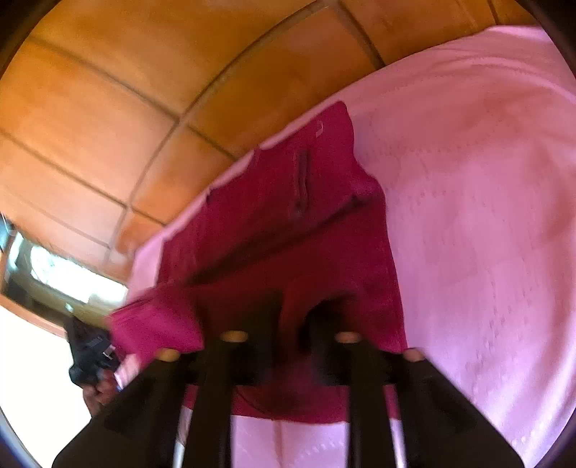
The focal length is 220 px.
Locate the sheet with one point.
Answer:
[486,216]

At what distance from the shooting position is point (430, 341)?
0.320 ft

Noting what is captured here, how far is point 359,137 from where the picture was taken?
0.222 metres

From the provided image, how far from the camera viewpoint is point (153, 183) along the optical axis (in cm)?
53.8

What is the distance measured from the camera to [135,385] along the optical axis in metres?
0.047

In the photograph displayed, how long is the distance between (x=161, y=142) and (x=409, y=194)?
537mm

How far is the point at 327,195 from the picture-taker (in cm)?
17.2

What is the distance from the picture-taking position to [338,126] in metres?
0.195

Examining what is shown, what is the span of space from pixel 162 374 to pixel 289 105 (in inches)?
18.30

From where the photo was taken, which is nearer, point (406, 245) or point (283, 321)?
point (283, 321)

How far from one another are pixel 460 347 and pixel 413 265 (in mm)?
63

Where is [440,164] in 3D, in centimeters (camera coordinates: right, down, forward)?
(12.3, -5.9, 14.0)

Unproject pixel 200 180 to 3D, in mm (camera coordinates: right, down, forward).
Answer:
(-235, -155, 554)

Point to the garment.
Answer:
[288,216]

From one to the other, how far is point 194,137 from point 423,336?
539 millimetres

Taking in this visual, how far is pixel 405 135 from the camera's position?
17.8 centimetres

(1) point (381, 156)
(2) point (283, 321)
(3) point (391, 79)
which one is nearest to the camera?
(2) point (283, 321)

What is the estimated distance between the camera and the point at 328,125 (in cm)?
20.2

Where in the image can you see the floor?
(108, 108)

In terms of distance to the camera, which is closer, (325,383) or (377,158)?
(325,383)
